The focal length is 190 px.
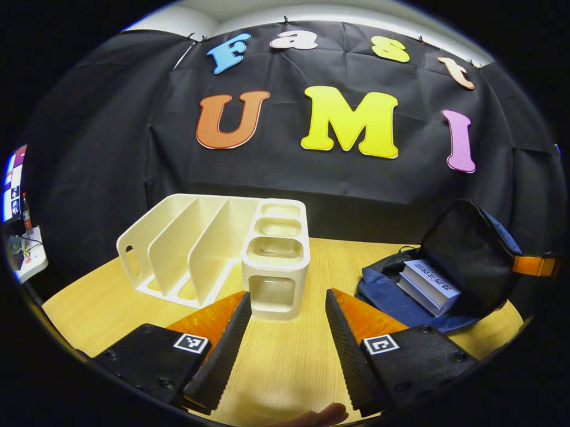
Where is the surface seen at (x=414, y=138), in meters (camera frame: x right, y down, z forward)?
(0.468, -0.313, 0.512)

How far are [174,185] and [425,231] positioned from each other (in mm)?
1082

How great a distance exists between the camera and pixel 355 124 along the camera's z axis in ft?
1.834

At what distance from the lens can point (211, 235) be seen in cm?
33.5

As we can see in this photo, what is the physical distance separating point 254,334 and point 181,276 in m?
0.219

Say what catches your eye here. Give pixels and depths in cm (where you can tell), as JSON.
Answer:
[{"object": "cream bookshelf", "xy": [219, 252], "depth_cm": 38.7}, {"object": "blue schoolbag", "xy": [445, 278]}, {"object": "wooden table", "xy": [291, 367]}]

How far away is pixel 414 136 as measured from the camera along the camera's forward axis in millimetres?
510

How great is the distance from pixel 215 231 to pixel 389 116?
697mm

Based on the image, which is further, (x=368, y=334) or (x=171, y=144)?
(x=171, y=144)

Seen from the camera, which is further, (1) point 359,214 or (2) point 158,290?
(1) point 359,214

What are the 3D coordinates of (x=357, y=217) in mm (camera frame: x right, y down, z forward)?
(259, 15, 641)

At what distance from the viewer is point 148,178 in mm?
709

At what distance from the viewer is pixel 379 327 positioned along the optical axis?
7.6 centimetres

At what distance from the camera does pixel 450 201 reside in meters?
0.517

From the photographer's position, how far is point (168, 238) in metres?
0.307

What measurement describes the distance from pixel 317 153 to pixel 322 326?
579 millimetres

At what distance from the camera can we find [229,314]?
10.1 centimetres

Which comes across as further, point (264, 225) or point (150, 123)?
point (150, 123)
